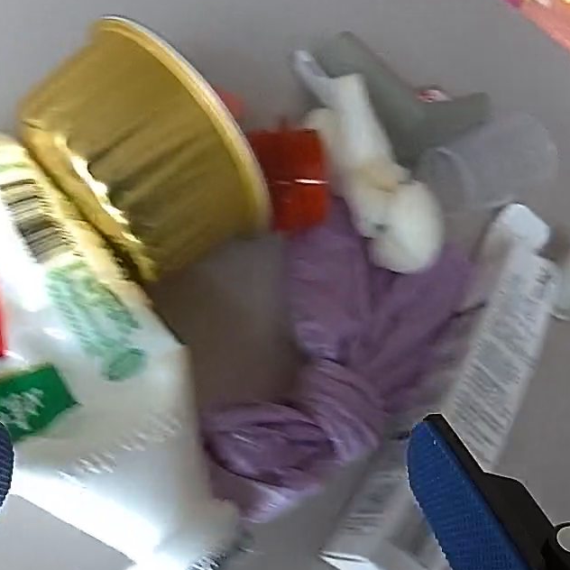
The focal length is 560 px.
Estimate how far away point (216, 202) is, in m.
0.136
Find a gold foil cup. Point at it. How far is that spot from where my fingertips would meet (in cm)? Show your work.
Where the fingertips would meet: pixel (212, 435), depth ≈ 13.1 cm
Gold foil cup: pixel (127, 128), depth ≈ 12.6 cm
Forward = object depth - fingertip depth = 12.6 - 13.1 = -0.5 cm
Right of the fingertips ≈ -2.0 cm
Down from the fingertips ≈ -7.3 cm
Straight-line distance = √(forward² + right² + down²) = √((-0.5)² + (-2.0)² + (-7.3)²) = 7.6 cm
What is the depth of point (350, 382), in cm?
16.1
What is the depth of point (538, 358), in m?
0.209
